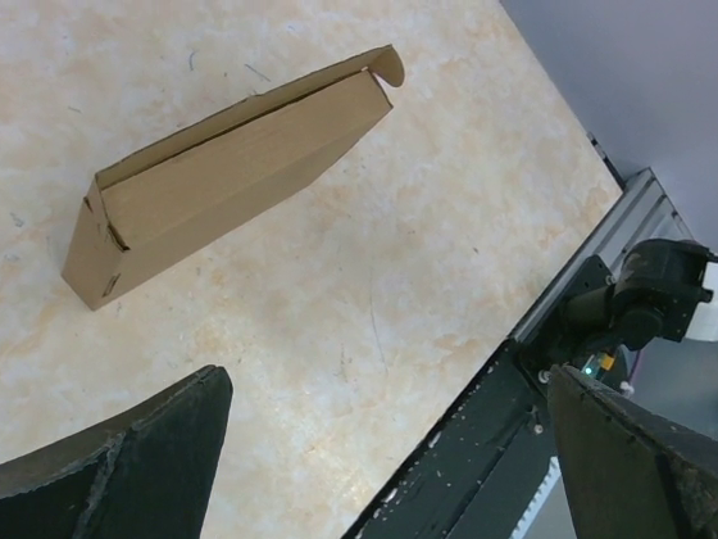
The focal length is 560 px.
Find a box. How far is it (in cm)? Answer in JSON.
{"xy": [209, 176], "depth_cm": 28.3}
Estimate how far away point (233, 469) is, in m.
0.385
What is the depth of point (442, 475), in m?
0.474
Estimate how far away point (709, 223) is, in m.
0.762
